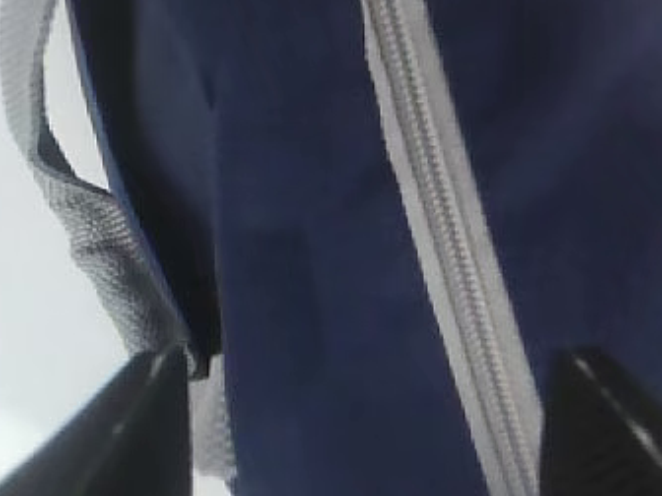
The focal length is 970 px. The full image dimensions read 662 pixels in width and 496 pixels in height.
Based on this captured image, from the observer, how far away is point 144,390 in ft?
0.341

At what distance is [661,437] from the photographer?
9.5 centimetres

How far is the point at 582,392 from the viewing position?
0.105 metres

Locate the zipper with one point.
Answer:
(408,119)

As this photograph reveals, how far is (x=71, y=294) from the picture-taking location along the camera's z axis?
383 mm

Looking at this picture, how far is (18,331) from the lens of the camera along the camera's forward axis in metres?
0.383

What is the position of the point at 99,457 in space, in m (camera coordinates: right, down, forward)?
(-0.021, 0.019, 0.091)

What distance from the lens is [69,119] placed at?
376mm

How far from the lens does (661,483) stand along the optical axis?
0.287 feet

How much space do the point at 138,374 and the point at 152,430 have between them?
0.034 feet

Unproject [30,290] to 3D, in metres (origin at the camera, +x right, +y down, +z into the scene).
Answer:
(-0.117, 0.016, 0.383)

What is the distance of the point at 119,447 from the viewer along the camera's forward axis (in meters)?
0.093

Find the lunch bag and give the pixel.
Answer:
[546, 79]
